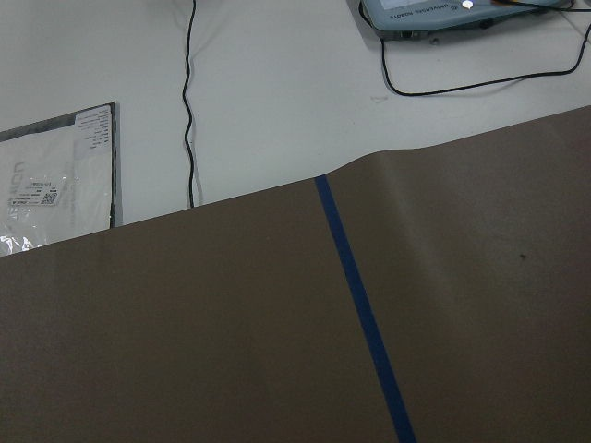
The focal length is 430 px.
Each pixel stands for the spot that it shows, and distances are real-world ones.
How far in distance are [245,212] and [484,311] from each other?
0.195m

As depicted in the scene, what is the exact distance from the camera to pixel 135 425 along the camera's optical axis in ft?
0.926

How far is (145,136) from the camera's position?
567 millimetres

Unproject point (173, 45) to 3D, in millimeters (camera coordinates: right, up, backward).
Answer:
(-188, 273, -656)

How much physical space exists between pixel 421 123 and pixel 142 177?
0.349 m

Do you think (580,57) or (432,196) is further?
(580,57)

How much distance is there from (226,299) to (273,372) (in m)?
0.065

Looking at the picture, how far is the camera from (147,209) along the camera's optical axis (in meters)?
0.504

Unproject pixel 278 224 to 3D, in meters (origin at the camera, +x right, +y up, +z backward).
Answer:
(-0.014, -0.001, -0.348)

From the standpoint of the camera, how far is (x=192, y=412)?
0.283 metres

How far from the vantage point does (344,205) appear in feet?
1.142

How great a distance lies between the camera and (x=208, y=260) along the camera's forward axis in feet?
1.113

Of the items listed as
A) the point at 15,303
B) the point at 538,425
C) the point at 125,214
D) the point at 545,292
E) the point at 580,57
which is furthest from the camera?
the point at 580,57

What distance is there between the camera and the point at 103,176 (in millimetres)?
532

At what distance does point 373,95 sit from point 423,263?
0.312 metres

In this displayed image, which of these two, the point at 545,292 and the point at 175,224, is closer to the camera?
the point at 545,292

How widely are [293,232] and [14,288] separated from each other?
232mm

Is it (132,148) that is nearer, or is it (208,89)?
(132,148)

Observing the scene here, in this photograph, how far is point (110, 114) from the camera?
590 millimetres

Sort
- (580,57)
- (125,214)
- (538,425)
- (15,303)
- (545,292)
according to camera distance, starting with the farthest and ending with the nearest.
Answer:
(580,57) > (125,214) > (15,303) > (545,292) > (538,425)

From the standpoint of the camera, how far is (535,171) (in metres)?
0.345

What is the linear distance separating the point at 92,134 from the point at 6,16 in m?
0.390

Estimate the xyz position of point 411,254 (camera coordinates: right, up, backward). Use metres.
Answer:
(0.086, -0.022, -0.319)
